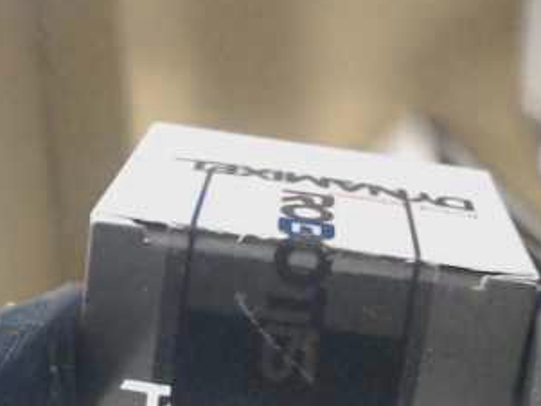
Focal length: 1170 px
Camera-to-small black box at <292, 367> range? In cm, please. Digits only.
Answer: 14.4
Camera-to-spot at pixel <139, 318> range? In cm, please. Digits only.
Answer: 14.3
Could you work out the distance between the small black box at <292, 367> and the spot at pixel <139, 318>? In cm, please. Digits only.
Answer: 2.0
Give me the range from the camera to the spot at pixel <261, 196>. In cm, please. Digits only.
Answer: 15.5
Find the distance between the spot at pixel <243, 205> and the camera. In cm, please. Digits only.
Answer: 15.2
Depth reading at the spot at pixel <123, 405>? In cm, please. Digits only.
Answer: 14.6
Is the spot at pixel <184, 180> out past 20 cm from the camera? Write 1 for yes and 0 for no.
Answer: 0
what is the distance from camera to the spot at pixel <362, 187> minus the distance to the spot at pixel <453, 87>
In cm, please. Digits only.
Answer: -16.3
